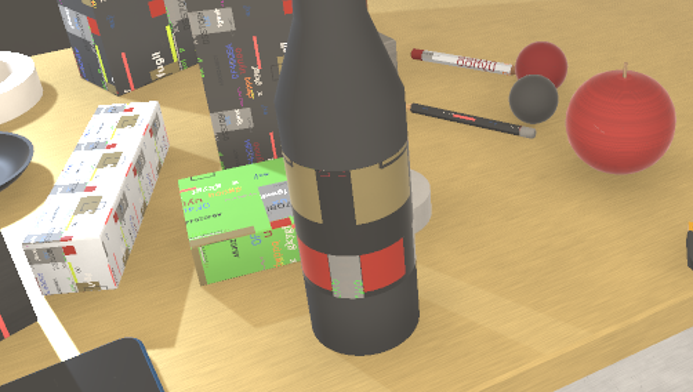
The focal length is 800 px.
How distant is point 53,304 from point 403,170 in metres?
0.236

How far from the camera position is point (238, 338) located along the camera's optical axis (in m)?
0.444

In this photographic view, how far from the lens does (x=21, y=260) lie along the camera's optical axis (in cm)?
52.6

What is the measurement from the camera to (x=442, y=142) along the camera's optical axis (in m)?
0.595

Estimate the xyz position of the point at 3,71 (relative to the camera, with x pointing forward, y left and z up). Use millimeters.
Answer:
(741, 299, 110)

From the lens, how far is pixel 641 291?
438 mm

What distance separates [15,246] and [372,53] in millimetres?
308

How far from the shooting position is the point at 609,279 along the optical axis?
44.9 cm

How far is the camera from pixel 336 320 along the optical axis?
1.354ft

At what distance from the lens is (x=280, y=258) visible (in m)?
0.489

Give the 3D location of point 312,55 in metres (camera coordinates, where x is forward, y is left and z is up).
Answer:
(0.340, 0.014, 0.059)

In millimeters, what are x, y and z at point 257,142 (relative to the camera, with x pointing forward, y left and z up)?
(558, 60, 36)

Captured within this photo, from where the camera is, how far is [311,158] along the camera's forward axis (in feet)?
1.177

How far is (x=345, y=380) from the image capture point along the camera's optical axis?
0.410m
